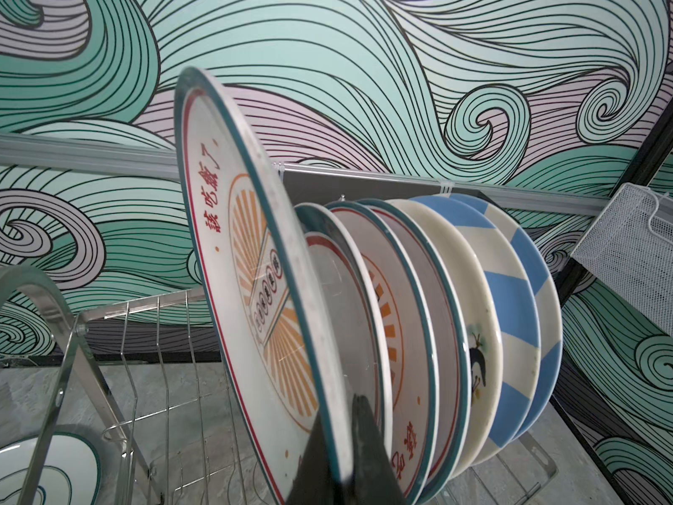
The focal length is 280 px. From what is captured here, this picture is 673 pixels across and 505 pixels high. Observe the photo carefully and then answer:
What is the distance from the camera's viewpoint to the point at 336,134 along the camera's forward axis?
0.439 m

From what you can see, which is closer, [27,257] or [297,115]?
[297,115]

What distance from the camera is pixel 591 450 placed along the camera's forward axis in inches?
23.10

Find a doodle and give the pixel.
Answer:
[478, 368]

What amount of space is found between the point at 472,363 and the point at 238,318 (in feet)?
0.493

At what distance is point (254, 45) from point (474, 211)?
348 mm

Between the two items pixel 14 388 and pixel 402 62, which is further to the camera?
pixel 14 388

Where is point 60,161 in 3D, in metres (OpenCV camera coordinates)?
(-0.376, -0.116, 0.396)

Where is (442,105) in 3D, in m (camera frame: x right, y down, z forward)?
(0.166, -0.213, 0.434)

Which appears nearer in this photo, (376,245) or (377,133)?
(376,245)

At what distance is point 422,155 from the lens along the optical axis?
473mm

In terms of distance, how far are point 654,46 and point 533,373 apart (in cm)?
58.5

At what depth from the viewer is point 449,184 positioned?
0.465m

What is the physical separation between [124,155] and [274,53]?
9.48 inches

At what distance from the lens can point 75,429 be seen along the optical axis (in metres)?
0.471

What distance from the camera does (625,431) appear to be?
21.28 inches

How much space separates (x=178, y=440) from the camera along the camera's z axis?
18.71 inches

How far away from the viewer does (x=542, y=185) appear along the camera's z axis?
52.7 cm
